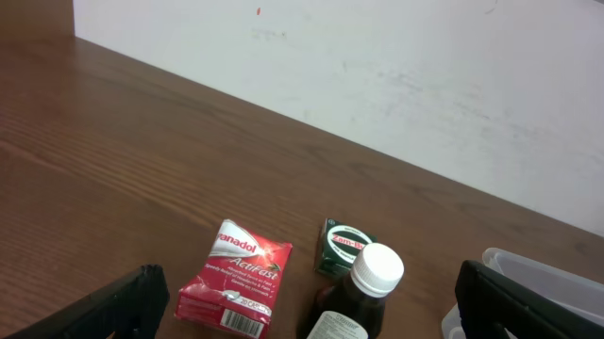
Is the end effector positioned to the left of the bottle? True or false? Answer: true
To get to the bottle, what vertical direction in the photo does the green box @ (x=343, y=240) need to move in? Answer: down
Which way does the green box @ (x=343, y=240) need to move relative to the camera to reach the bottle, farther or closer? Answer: closer
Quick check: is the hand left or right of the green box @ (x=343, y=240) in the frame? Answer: left
